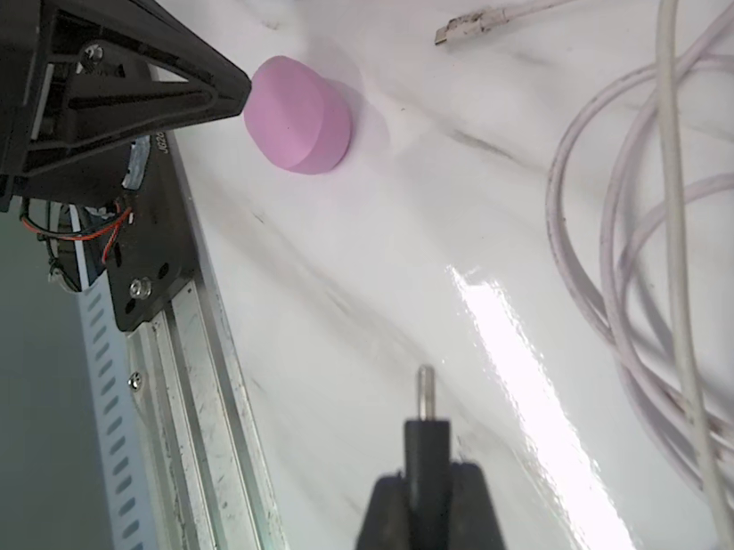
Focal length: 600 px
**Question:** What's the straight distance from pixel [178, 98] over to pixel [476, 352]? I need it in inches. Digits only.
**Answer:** 5.4

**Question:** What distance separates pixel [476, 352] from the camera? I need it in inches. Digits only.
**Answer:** 8.8

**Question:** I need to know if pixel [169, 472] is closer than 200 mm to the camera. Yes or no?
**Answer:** No.

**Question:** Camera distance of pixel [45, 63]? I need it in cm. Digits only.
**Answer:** 16.4

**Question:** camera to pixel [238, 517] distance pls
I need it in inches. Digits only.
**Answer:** 11.8

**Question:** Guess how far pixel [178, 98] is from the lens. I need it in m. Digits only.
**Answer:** 0.208

